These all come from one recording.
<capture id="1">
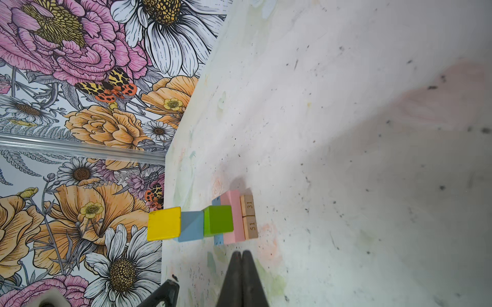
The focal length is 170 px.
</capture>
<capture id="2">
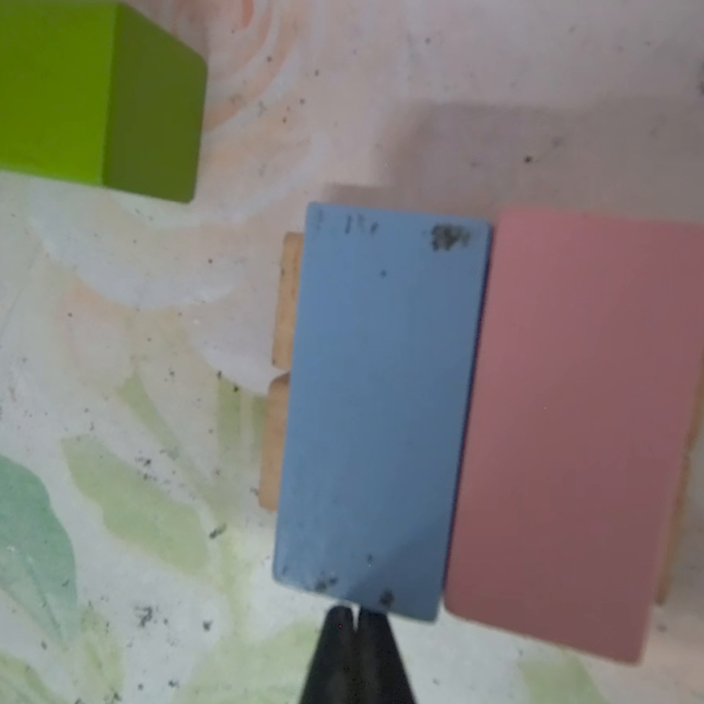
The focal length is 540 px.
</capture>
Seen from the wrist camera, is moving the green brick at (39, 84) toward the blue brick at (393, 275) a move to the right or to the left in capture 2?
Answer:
Right
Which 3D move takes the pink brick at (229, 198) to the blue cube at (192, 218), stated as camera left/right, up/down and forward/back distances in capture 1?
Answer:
4.1cm to the left, 1.6cm down, 2.1cm back
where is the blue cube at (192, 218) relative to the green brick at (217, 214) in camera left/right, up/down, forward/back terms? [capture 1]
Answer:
2.9cm to the left, 0.3cm down, 0.2cm back
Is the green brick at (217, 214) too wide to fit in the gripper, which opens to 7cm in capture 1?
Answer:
Nope
